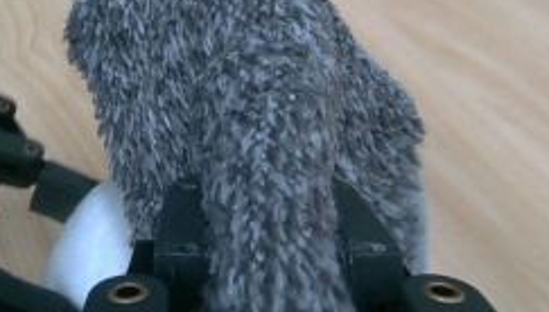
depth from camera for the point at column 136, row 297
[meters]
approximately 0.068 m
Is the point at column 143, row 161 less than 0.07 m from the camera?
no
